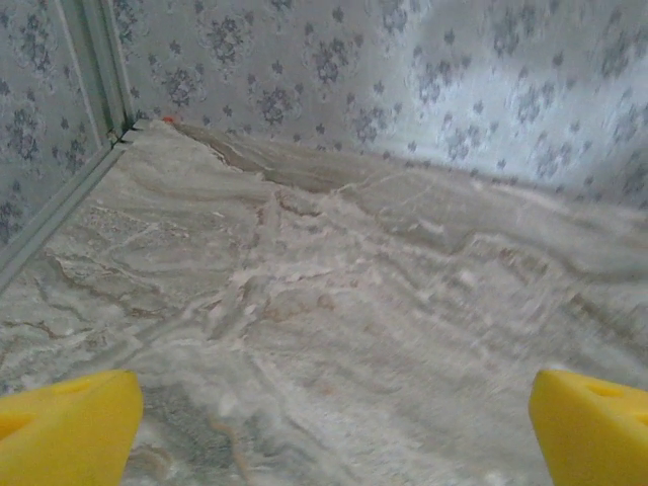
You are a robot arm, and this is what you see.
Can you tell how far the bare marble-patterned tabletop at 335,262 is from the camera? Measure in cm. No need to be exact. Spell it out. Thirty-six centimetres
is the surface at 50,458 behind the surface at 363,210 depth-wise No
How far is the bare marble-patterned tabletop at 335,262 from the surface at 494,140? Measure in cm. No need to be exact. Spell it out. Twenty-seven centimetres
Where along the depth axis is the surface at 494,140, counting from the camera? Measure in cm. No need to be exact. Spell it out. Forty-eight centimetres
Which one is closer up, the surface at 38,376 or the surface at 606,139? The surface at 38,376
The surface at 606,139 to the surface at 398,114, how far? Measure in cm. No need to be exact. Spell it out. Twenty-five centimetres
